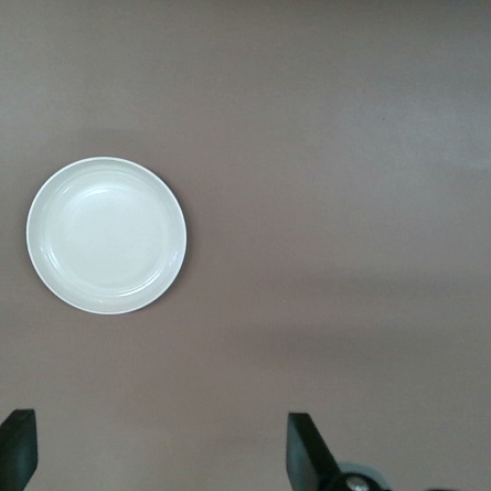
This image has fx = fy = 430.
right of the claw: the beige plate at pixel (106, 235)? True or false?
false
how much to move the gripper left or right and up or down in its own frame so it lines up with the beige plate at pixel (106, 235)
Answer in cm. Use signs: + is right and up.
[-9.8, 5.4]
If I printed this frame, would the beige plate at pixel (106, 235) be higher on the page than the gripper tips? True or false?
true
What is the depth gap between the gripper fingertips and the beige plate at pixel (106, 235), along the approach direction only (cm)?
39.8
